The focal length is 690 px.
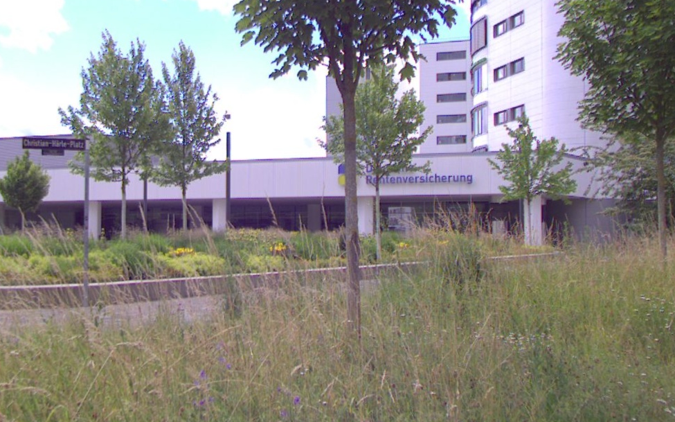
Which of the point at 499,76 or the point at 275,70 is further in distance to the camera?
the point at 499,76

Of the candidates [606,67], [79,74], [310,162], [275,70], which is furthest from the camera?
[310,162]

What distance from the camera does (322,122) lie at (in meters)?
21.6

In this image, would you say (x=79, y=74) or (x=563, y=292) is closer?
(x=563, y=292)

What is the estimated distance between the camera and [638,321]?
23.6 feet

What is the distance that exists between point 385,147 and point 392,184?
21474mm

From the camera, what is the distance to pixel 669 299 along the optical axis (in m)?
7.39

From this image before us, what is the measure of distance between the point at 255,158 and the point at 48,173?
15626 millimetres

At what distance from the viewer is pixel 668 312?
727 centimetres

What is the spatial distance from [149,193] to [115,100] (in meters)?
27.4

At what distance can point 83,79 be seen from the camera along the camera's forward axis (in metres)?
20.7

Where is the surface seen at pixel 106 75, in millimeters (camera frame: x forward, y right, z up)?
(19953, -6963, 3927)

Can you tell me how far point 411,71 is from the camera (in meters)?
6.08

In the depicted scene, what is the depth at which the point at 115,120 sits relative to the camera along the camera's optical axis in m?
19.3

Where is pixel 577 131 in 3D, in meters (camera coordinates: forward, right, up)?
(48.23, 15.32, 4.99)

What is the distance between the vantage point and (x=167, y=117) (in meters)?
19.2

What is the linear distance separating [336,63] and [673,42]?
8226 millimetres

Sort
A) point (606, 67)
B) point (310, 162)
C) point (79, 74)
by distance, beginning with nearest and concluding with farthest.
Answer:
point (606, 67) → point (79, 74) → point (310, 162)

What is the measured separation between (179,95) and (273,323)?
16493 mm

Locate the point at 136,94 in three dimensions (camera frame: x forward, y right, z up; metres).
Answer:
(19.67, -5.93, 3.31)

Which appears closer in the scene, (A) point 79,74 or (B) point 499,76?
(A) point 79,74

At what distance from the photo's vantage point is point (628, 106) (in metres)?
13.2

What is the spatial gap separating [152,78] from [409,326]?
15769 mm
